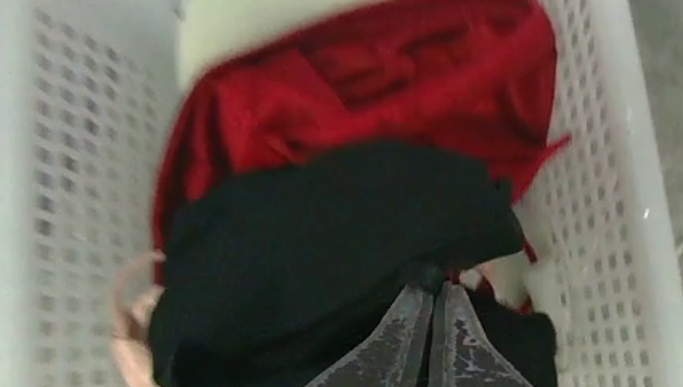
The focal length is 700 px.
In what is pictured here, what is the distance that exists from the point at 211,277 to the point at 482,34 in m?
0.165

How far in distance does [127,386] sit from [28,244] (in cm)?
7.7

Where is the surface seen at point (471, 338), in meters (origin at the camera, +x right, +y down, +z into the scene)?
(0.020, 0.022, 0.105)

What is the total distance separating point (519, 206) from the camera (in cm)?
35.3

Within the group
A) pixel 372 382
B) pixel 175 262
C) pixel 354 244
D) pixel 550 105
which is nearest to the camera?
pixel 372 382

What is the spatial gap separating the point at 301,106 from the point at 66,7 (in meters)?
0.110

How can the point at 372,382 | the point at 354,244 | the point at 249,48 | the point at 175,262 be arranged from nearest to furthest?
the point at 372,382
the point at 354,244
the point at 175,262
the point at 249,48

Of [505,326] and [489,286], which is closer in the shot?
[505,326]

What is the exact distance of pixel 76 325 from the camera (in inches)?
12.23

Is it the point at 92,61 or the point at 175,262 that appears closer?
the point at 175,262

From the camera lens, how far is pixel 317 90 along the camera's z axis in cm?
34.1

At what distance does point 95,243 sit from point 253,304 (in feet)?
0.301

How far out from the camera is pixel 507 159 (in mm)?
331

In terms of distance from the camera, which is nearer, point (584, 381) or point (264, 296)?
point (264, 296)

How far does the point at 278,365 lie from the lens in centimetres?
27.9

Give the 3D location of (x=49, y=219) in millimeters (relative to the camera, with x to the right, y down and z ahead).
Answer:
(-118, 11, 310)

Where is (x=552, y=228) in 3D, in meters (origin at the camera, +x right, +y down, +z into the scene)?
(0.105, 0.018, 0.335)

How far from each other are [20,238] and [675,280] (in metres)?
0.258

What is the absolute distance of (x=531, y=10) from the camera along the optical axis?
0.317 m

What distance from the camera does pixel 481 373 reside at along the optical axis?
91 mm

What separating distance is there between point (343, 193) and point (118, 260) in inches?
4.65

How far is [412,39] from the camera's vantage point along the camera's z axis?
0.343 m

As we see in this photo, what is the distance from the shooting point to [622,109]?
27.0 centimetres
